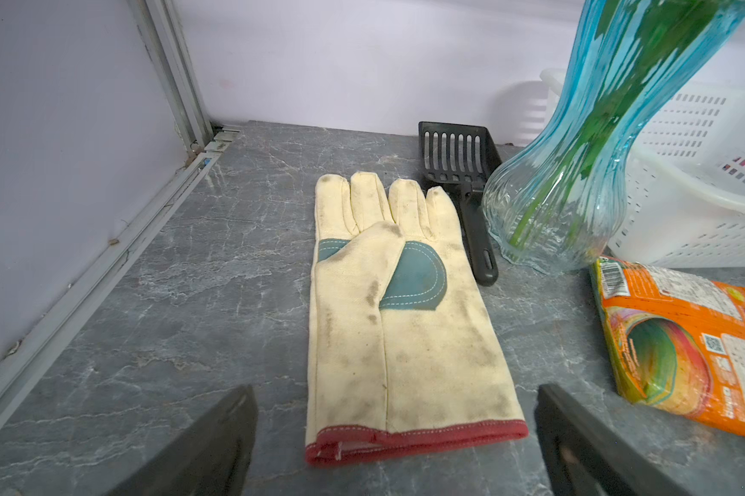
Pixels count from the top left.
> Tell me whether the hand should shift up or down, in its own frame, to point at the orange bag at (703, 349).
Down.
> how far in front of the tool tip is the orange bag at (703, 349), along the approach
8 cm.
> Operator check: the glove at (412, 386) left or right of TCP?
Right.
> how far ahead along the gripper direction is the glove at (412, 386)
6 cm.
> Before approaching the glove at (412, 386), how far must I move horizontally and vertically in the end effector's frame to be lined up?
Right by 1 cm, then down by 7 cm.
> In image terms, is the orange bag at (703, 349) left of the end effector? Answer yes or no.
No.
